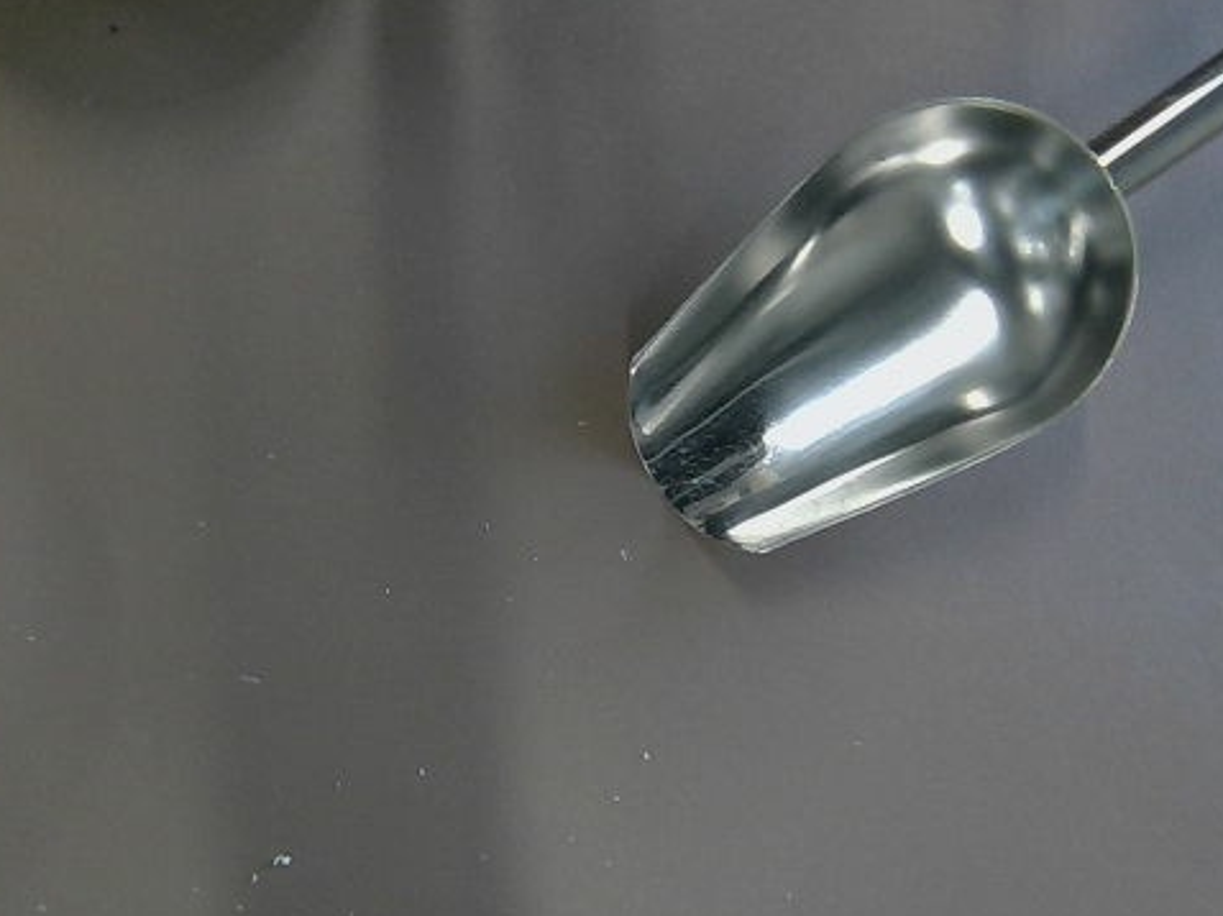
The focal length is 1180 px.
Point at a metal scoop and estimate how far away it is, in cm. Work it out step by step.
Pixel: (886, 331)
Edges: (945, 103), (1117, 344)
Size in the image = sqrt((1117 - 945)^2 + (344 - 103)^2) = 296 px
True size ≈ 8.2 cm
Distance from the camera = focal length * true size / size in the image = 1180 * 8.2 / 296 = 32.7 cm
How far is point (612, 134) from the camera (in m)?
0.373
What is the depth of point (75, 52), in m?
0.381
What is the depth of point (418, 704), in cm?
37.3
